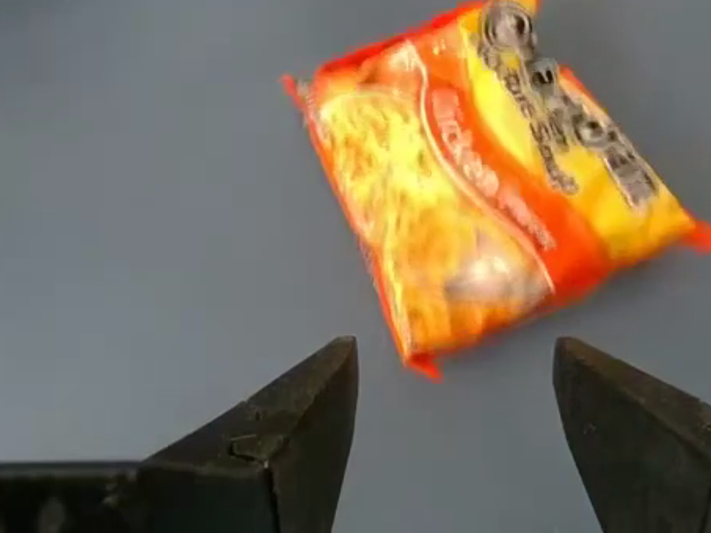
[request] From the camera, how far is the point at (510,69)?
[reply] ~17.6 centimetres
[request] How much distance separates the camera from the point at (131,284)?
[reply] ~23.1 centimetres
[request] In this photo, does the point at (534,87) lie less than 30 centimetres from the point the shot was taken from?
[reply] Yep
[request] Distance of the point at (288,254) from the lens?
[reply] ~21.7 centimetres
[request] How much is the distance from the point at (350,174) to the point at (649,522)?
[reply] ~14.3 centimetres
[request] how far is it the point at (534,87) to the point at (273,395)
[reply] ~14.8 centimetres
